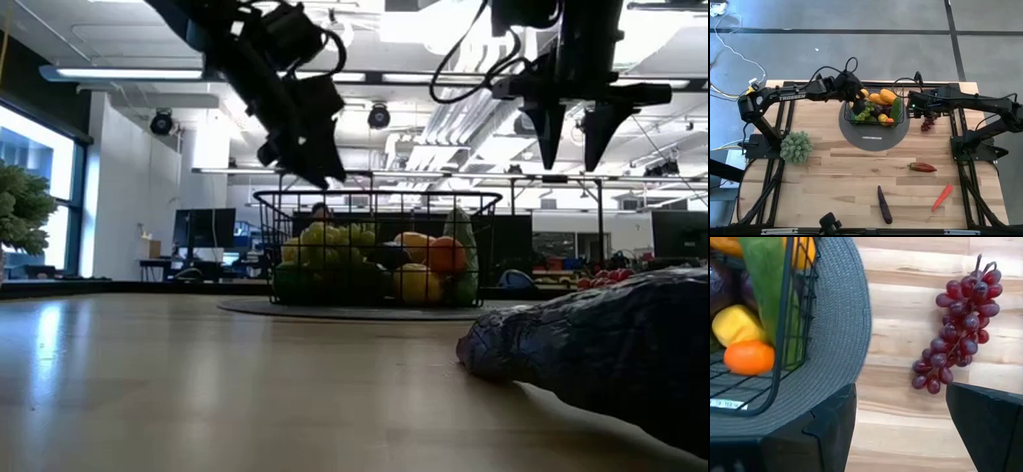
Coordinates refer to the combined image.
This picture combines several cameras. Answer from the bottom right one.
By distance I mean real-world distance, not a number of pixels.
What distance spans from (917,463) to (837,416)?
24.0 centimetres

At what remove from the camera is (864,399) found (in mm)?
272

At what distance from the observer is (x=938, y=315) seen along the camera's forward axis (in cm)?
26.2

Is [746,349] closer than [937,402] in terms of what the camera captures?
Yes

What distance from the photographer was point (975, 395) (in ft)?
0.253

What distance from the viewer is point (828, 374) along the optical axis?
0.274m

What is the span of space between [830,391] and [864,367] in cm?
5.3

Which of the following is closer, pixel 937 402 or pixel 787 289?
pixel 787 289

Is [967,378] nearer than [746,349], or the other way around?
[746,349]

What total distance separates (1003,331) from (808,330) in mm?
248

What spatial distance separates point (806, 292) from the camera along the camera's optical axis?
262mm

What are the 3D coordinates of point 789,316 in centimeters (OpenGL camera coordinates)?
(-6.7, 3.4, -19.1)

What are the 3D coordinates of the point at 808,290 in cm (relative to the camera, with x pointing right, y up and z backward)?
(-7.0, 7.8, -26.3)

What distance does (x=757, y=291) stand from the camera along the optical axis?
0.183 meters

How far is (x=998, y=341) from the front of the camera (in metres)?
0.257

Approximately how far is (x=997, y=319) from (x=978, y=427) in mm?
233

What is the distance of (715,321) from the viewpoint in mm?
235
